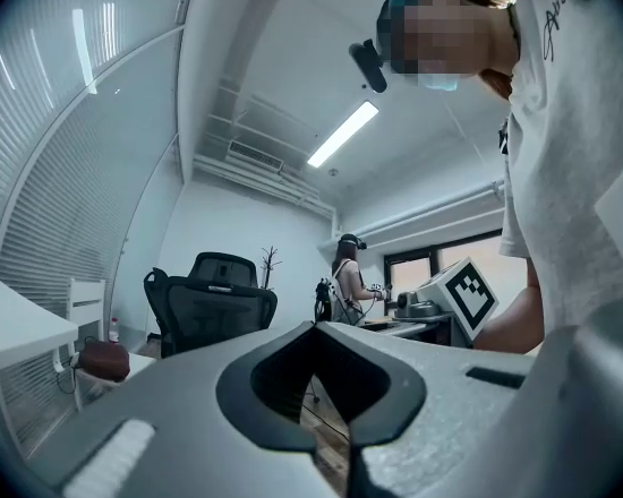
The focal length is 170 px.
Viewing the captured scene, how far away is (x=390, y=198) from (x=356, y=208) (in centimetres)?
84.7

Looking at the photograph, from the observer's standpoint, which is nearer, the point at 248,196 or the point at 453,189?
the point at 453,189

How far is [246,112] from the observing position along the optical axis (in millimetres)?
2032

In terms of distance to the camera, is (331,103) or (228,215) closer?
(331,103)

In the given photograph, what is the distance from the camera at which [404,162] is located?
2601mm

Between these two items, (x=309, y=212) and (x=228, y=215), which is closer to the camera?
(x=228, y=215)

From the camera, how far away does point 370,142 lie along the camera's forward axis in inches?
94.23

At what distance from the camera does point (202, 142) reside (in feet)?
7.368

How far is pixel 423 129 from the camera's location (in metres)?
1.941

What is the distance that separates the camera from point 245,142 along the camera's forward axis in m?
2.597

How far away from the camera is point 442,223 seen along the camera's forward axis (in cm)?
194.2

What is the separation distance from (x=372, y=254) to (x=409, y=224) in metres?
1.231

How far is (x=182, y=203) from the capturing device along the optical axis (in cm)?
231.0

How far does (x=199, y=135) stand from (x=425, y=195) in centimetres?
351.7

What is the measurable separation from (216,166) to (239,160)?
1.360ft

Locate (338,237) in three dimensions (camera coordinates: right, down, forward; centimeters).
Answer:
(52.7, -23.6, 334.7)

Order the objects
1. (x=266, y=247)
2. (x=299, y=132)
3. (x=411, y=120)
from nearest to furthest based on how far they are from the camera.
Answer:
(x=411, y=120)
(x=299, y=132)
(x=266, y=247)

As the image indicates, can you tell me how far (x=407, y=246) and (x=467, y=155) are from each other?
1.697 metres

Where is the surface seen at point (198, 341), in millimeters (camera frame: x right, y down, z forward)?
(-521, 433, 670)

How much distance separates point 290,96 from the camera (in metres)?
1.813

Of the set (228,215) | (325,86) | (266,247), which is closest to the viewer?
(325,86)

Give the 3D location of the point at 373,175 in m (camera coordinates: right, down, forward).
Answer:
(1.247, -1.477, 3.148)

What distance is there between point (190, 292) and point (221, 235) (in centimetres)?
221.5
